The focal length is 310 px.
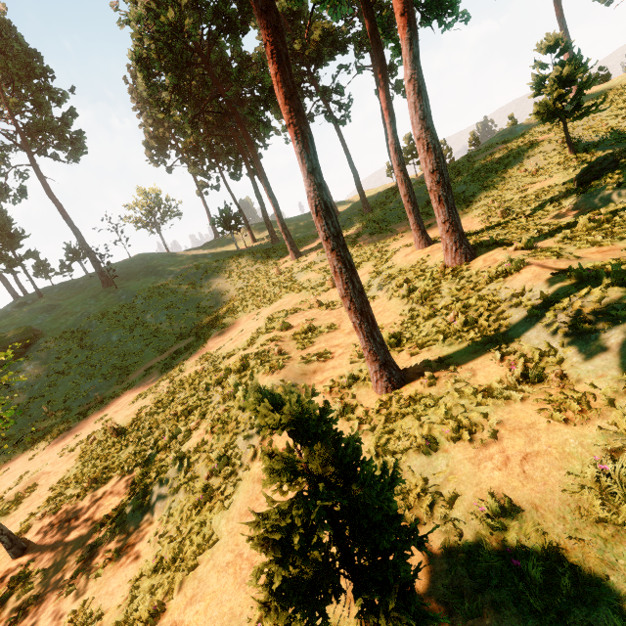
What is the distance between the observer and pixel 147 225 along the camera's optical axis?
186 feet

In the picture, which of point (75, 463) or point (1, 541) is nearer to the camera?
point (1, 541)

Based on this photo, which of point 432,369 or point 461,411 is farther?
point 432,369

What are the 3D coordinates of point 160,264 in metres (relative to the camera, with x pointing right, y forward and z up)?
(-20.47, 42.12, 6.52)

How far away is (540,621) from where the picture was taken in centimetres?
332

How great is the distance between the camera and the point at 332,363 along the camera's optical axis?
1070 cm

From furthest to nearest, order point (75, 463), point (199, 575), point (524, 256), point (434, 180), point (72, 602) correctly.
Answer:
point (75, 463) → point (434, 180) → point (524, 256) → point (72, 602) → point (199, 575)

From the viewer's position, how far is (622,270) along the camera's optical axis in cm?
643

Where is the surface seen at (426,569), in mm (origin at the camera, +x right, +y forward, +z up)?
(1581, 4344, -3563)

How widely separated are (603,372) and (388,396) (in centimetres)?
399

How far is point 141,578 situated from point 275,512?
646cm

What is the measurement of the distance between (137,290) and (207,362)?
899 inches

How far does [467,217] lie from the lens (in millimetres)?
19031

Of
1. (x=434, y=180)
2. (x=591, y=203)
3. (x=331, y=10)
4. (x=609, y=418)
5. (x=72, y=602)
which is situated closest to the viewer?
(x=609, y=418)

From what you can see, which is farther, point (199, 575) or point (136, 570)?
point (136, 570)

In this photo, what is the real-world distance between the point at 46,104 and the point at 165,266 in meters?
24.2

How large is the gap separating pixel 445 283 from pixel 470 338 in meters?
3.66

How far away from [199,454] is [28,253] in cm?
4895

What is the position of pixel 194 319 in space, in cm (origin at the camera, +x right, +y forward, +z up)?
(-1088, 2866, -58)

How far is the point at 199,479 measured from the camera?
28.4 ft

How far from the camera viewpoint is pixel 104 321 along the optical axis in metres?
30.5

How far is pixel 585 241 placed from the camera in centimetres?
952

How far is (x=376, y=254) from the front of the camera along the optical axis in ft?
66.6
